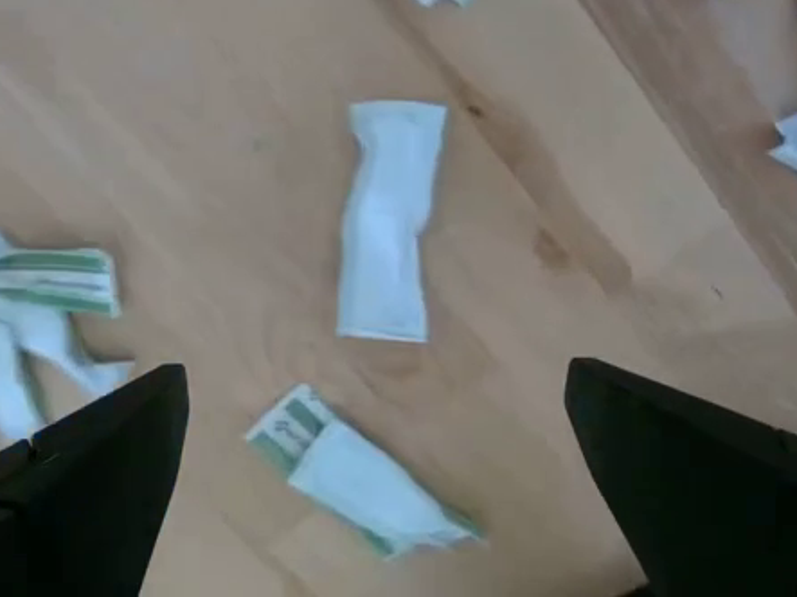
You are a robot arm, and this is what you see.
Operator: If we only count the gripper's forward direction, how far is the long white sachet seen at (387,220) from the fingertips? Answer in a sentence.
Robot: Only counting the approach direction, the long white sachet seen at (387,220) is forward of the fingertip plane by 10.4cm.
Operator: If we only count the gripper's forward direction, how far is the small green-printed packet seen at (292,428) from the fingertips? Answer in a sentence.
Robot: Only counting the approach direction, the small green-printed packet seen at (292,428) is forward of the fingertip plane by 11.2cm.
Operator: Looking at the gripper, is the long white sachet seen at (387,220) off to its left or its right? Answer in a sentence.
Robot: The long white sachet seen at (387,220) lies to the gripper's right.
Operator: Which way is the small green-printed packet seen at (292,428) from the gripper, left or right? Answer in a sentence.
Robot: Relative to my fingers, the small green-printed packet seen at (292,428) is on my left.
